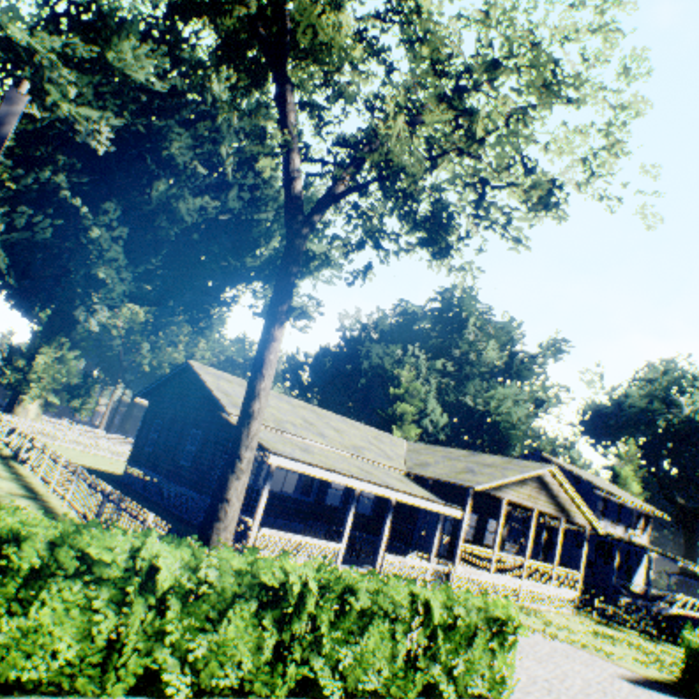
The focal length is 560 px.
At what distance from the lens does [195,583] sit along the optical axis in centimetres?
737

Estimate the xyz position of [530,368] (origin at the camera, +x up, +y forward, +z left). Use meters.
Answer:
(-2.15, 70.83, -22.55)

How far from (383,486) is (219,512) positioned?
11.7 meters

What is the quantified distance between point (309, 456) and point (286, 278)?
10469 mm

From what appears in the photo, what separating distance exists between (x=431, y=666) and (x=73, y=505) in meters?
12.7

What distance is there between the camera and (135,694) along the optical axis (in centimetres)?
715

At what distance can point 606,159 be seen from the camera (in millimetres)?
16528

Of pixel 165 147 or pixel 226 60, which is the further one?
pixel 165 147

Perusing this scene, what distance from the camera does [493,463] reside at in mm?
29482

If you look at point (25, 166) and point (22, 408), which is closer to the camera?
point (25, 166)

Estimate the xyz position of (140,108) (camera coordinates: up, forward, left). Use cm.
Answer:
(2025, 4610, 1752)

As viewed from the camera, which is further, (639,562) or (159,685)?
(639,562)

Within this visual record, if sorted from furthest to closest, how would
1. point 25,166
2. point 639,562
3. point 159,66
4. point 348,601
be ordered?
1. point 639,562
2. point 159,66
3. point 25,166
4. point 348,601

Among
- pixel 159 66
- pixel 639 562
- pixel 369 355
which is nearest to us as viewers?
pixel 159 66

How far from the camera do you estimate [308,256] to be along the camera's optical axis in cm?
5268

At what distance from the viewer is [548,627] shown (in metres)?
23.1

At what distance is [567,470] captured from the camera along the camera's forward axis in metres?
47.4

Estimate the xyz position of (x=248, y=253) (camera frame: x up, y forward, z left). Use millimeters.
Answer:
(9376, 53953, 9793)

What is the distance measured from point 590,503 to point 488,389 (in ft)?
71.8

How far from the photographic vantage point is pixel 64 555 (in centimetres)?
634

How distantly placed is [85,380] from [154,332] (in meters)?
8.57

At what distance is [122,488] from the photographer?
28104 mm

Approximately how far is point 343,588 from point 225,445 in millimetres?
15849
